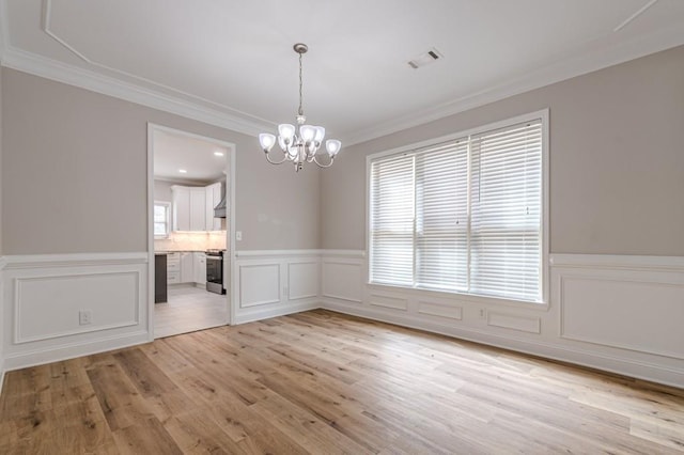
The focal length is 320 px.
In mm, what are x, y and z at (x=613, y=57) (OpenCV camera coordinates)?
(2414, -1513, 2852)

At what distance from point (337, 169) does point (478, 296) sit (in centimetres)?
298

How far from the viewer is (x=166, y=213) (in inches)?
338

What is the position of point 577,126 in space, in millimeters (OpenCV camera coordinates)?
(2251, -965, 3068)

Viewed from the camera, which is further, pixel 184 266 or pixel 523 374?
pixel 184 266

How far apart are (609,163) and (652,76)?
29.8 inches

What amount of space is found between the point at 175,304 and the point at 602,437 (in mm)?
6076

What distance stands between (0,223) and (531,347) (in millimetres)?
5153

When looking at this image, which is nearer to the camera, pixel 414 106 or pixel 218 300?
pixel 414 106

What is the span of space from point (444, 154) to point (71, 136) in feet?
13.5

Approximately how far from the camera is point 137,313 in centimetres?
364

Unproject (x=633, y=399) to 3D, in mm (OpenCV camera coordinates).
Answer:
(2151, 1275, 2373)

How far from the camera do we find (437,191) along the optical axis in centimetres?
413

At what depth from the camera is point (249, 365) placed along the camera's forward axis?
9.93 ft

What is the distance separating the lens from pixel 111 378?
2.74 m

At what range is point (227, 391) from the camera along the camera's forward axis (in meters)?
2.52

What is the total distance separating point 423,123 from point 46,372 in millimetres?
4798

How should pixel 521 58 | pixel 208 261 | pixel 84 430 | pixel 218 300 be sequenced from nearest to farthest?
pixel 84 430 < pixel 521 58 < pixel 218 300 < pixel 208 261

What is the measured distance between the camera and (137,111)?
3645 mm

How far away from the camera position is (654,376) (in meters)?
2.66

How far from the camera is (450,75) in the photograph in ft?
10.8

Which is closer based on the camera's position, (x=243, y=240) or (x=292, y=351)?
(x=292, y=351)

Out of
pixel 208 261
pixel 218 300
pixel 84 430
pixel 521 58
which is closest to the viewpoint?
pixel 84 430
